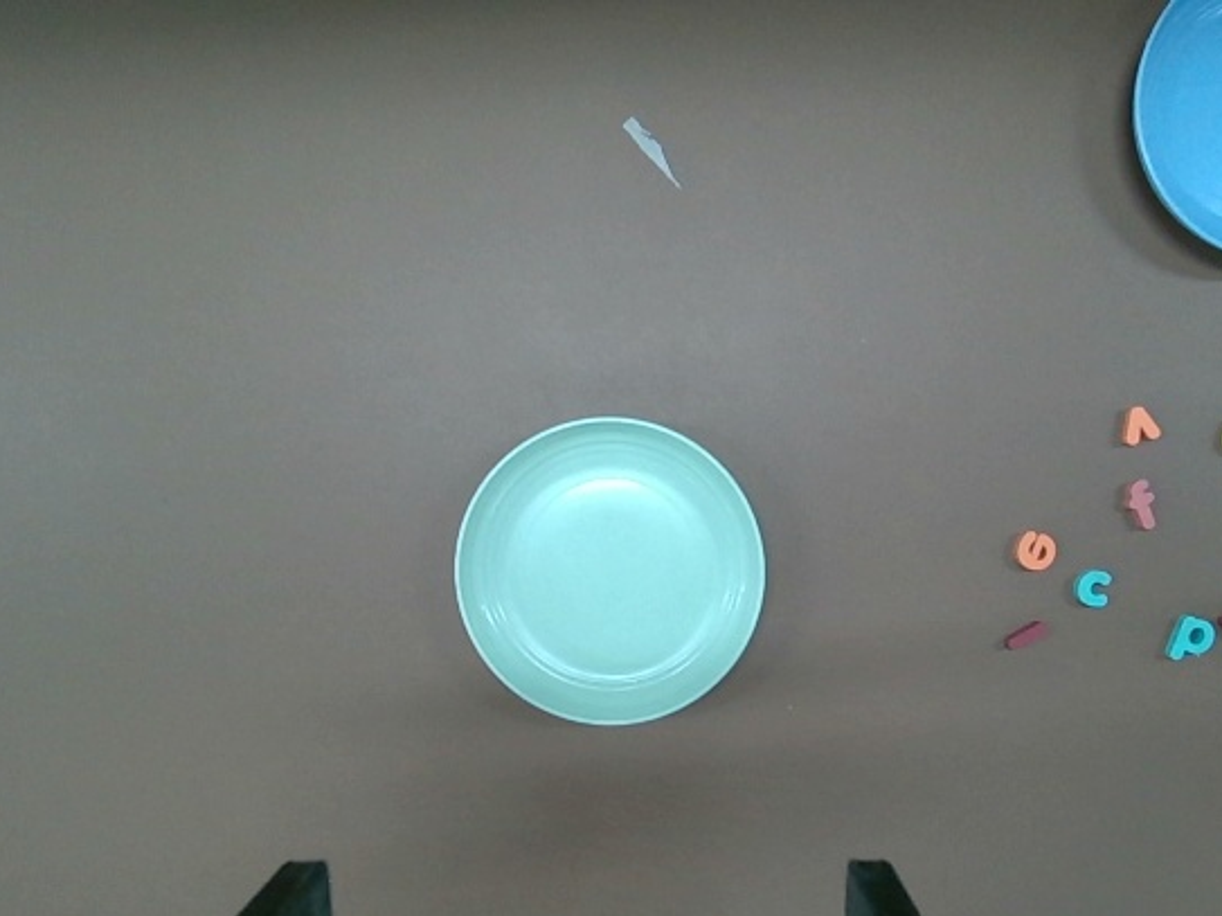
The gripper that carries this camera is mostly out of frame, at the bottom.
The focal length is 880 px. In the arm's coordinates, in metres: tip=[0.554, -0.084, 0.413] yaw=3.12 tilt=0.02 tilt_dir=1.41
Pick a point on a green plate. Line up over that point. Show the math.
Green plate: at (611, 572)
Going straight down, the gripper lands at: (633, 576)
Error right in the image: about -0.014 m
Error up in the image: about 0.003 m
Image right, in the arm's axes = (cos(yaw), sin(yaw)) = (cos(3.12), sin(3.12)) = (-1.000, 0.022)
Image up, in the arm's axes = (-sin(yaw), cos(yaw)) = (-0.022, -1.000)
Move = error right * image right + error up * image up = -0.014 * (-1.000, 0.022) + 0.003 * (-0.022, -1.000) = (0.014, -0.003) m
New position = tip + move = (0.554, -0.084) + (0.014, -0.003) = (0.568, -0.087) m
Distance to move = sqrt(0.014^2 + (-0.003)^2) = 0.014 m
Lined up already (within 0.02 m)? 0.014 < 0.02, so yes
